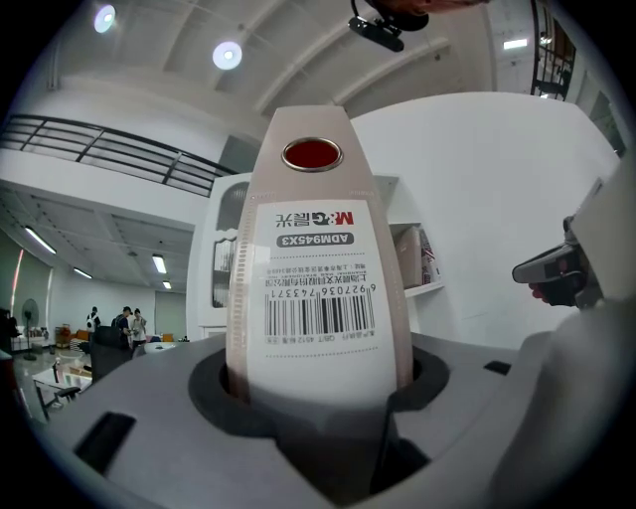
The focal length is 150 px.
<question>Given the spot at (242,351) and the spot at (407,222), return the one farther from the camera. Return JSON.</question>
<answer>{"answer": "spot at (407,222)"}</answer>
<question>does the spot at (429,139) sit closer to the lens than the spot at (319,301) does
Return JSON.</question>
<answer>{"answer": false}</answer>
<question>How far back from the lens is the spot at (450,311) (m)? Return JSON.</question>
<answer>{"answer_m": 0.509}</answer>
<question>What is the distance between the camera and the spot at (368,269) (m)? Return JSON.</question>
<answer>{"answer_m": 0.081}</answer>
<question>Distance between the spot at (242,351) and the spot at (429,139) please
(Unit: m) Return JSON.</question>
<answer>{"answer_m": 1.357}</answer>
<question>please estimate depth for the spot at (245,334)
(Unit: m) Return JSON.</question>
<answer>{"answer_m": 0.067}</answer>
